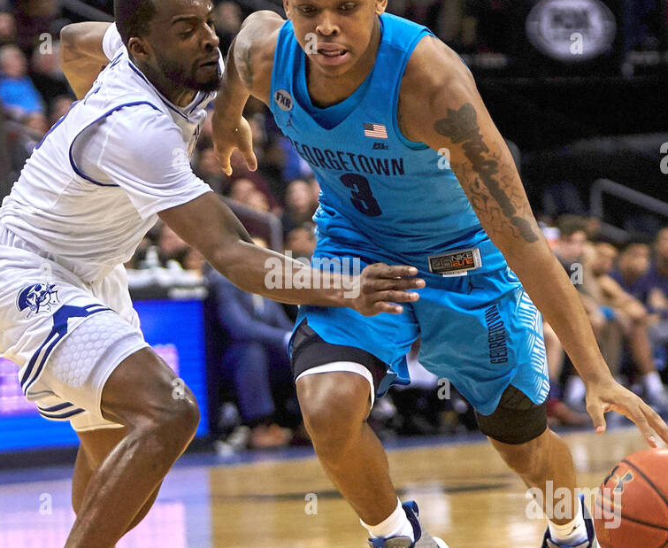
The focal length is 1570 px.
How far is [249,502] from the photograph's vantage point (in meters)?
7.86

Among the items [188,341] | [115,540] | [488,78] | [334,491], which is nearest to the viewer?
[115,540]

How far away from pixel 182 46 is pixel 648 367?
8.98 m

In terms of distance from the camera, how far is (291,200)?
11672mm

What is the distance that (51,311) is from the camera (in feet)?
13.2

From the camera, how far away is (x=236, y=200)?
11.7 meters

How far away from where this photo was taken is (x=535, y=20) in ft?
53.4

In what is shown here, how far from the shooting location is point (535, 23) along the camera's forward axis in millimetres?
16262

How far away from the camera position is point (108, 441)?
4.36 metres

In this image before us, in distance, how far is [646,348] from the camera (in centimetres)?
1243

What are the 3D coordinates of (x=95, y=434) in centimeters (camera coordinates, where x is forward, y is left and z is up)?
(438, 67, -45)

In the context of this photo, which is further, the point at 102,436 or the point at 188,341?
the point at 188,341

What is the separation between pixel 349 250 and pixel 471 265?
0.35m

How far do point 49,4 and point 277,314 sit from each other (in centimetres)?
473

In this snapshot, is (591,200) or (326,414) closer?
(326,414)

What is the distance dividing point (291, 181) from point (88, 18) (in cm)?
336

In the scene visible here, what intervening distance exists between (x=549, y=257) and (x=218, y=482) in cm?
527

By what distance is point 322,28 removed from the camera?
405 cm

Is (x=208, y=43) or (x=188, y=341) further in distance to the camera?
(x=188, y=341)

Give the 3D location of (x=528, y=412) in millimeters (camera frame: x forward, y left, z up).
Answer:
(4413, -548, -389)

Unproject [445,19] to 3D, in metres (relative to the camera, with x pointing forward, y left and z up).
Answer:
(15.70, -1.11, 2.54)

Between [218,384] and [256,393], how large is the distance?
0.98 ft

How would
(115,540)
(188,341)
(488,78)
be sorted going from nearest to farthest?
(115,540) < (188,341) < (488,78)
